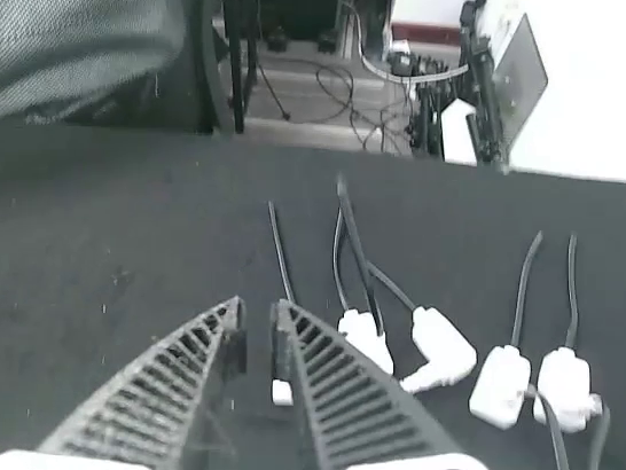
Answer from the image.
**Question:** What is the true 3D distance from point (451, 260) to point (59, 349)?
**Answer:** Close to 32.4 centimetres.

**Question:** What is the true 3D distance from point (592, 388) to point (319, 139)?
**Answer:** Close to 134.6 centimetres.

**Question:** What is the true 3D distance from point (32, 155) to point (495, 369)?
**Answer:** Close to 45.3 centimetres.

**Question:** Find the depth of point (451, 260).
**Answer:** Its depth is about 45.0 centimetres.

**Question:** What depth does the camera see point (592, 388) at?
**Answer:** The depth is 39.8 centimetres.

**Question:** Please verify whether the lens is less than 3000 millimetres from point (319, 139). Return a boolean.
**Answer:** true

